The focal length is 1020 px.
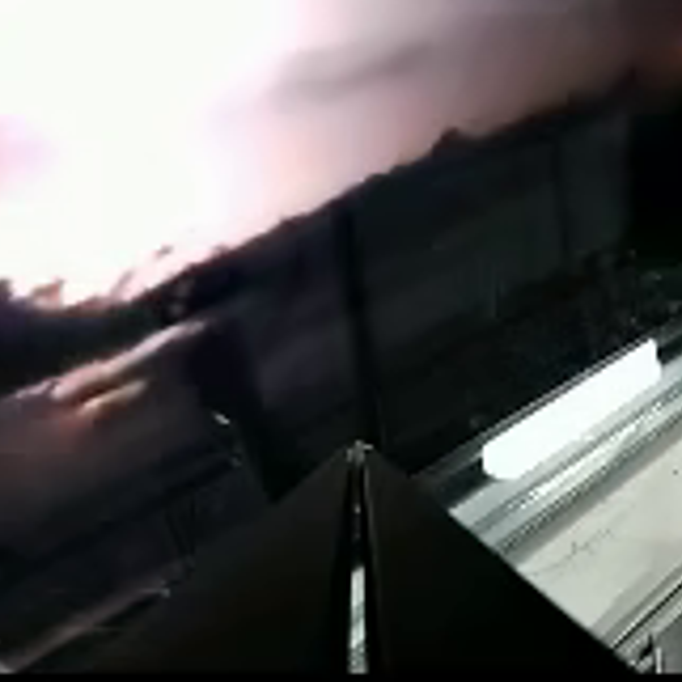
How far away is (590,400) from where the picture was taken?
54.8 cm

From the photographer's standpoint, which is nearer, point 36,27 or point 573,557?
point 36,27

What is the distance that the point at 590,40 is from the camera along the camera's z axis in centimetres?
52.3

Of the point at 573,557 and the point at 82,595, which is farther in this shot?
the point at 573,557

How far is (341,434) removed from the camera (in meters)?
0.42

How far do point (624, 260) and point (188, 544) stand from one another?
0.995 feet

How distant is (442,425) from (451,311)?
0.173ft

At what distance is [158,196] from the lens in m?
0.36

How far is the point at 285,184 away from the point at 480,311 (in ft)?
0.42

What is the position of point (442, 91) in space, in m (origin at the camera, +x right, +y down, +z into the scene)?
(0.045, -0.111, 0.453)

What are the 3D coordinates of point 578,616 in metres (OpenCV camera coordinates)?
(0.128, 0.149, 0.551)

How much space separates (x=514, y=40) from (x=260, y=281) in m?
0.19

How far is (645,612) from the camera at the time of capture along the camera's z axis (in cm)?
58.7

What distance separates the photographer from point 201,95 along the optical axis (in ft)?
1.21

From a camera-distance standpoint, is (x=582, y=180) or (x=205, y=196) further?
(x=582, y=180)

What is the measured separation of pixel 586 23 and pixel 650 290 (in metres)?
0.15

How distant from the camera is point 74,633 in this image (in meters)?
0.35

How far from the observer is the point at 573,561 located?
1.789ft

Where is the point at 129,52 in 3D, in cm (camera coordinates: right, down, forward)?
(-7.3, -9.9, 34.9)

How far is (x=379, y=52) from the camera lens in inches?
16.76

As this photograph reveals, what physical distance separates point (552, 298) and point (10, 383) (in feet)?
0.94
